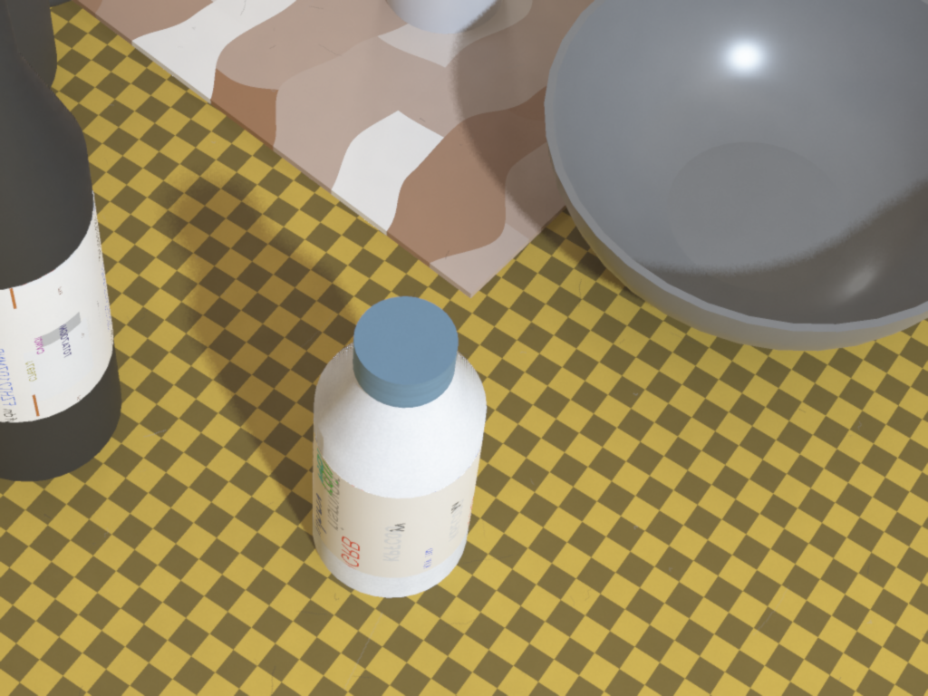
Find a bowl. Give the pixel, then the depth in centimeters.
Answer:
(751,161), 76.6 centimeters

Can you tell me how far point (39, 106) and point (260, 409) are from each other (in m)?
0.176

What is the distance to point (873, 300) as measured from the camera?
2.382 ft

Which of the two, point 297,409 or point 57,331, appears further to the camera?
point 297,409

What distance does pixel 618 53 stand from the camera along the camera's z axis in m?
0.753

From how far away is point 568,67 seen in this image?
0.726 m

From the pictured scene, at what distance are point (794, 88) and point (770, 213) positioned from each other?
55mm

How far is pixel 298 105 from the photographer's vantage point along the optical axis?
77.0cm

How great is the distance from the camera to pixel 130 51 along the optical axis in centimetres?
78.2

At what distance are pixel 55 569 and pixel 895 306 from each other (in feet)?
0.993

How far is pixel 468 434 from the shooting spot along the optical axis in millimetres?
603

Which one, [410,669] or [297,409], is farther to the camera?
[297,409]

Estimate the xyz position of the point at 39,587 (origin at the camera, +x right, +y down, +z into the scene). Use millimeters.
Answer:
(-138, 78, 660)

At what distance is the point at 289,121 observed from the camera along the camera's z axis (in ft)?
2.512

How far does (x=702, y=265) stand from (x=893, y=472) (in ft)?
0.334

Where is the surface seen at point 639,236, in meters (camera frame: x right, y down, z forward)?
(0.064, -0.041, 0.741)

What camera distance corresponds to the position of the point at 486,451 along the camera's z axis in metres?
0.699

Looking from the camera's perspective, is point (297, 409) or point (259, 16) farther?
point (259, 16)
